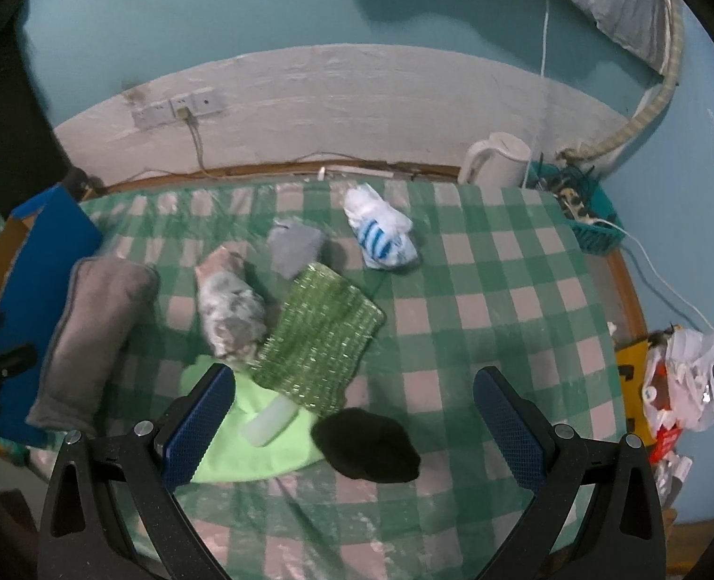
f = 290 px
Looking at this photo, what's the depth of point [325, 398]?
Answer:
That's 21.0 centimetres.
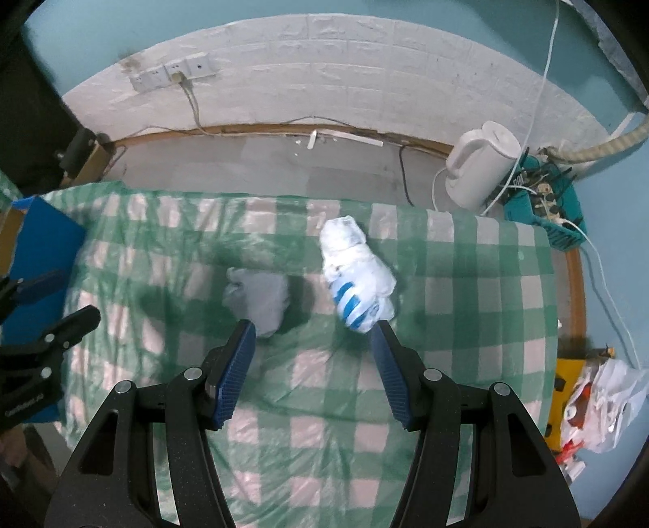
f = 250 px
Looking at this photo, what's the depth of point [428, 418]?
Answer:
That's 5.6 centimetres.
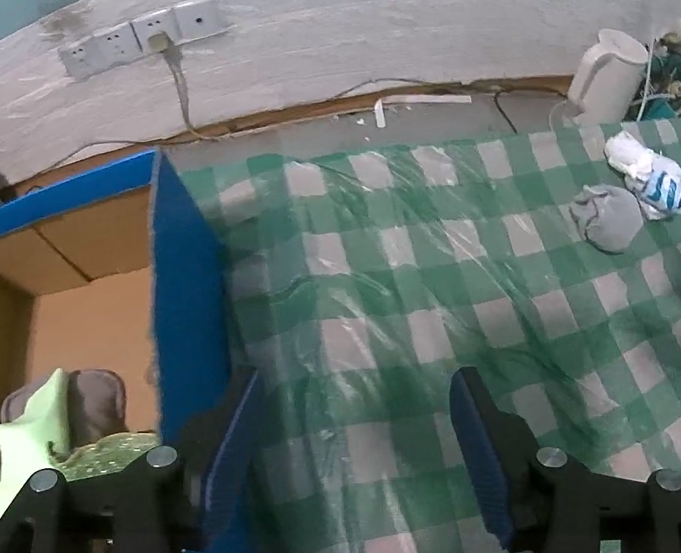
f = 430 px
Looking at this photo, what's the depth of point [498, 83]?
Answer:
That's 88.4 centimetres.
